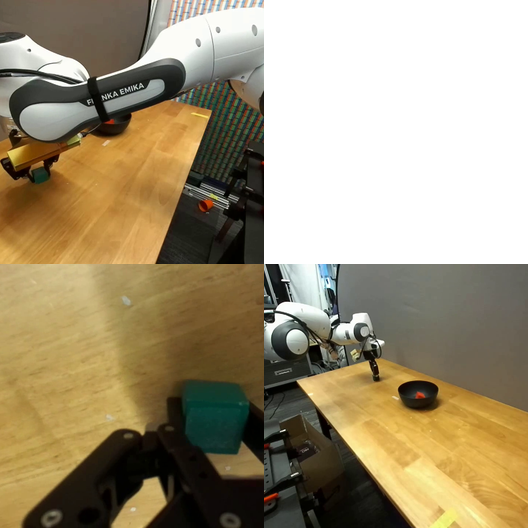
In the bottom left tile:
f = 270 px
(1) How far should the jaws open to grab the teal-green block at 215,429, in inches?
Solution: 1.3 inches
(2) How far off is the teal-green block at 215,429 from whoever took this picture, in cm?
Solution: 14.0 centimeters
